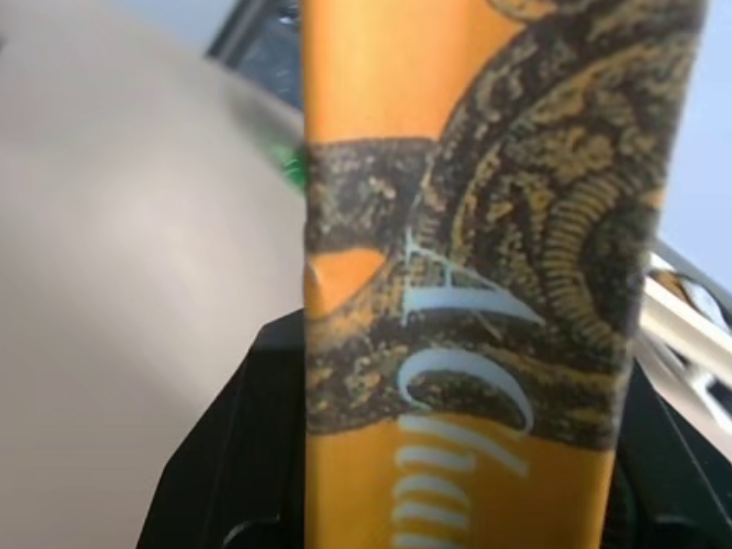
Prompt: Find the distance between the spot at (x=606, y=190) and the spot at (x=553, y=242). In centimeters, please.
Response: Approximately 0.7 cm.

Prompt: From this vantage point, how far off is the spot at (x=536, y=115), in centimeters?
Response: Somewhere near 6.5 cm.

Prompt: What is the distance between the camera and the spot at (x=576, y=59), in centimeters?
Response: I'd estimate 6.3 cm.

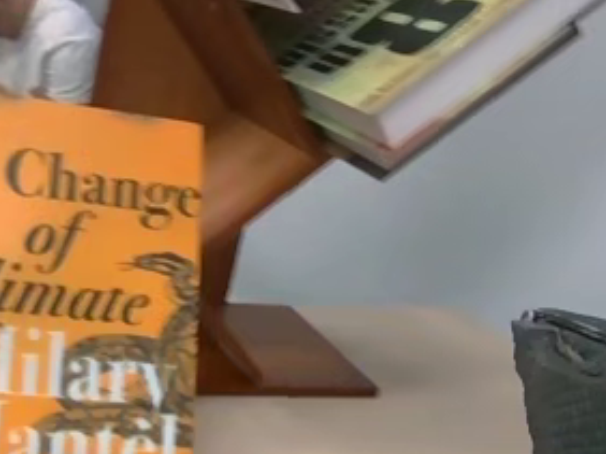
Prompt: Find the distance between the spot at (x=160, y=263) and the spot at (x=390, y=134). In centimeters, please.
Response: Approximately 15.3 cm.

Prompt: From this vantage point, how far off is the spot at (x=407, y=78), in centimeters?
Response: Somewhere near 50.5 cm.

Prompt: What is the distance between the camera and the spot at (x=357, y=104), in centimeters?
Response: I'd estimate 50.6 cm.

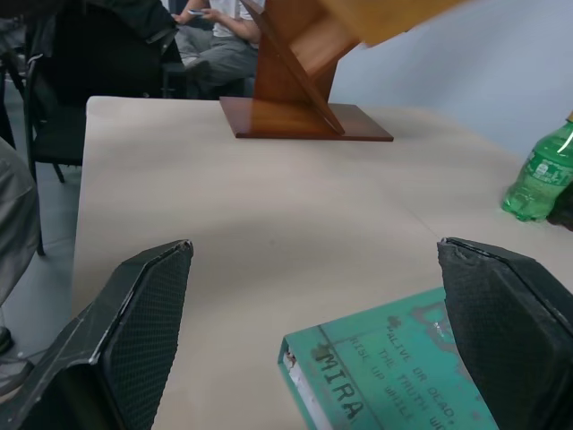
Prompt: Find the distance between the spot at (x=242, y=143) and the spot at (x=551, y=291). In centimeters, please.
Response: Approximately 50.8 cm.

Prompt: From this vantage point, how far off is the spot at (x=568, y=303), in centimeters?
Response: Somewhere near 6.3 cm.

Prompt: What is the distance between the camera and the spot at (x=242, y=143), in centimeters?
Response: I'd estimate 54.6 cm.

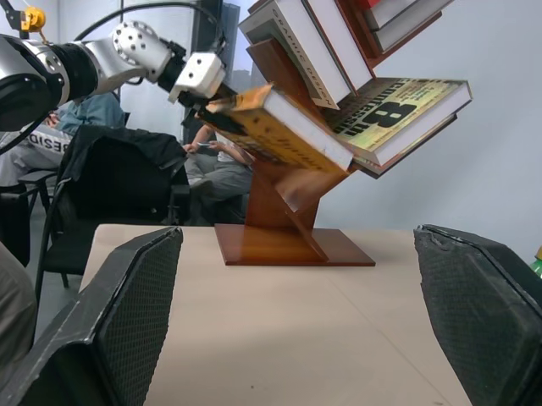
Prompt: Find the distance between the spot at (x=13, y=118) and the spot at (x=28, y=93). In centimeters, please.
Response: Approximately 2.8 cm.

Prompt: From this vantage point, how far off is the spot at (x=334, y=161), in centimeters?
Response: Somewhere near 45.8 cm.

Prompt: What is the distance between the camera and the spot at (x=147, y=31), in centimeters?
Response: I'd estimate 41.9 cm.

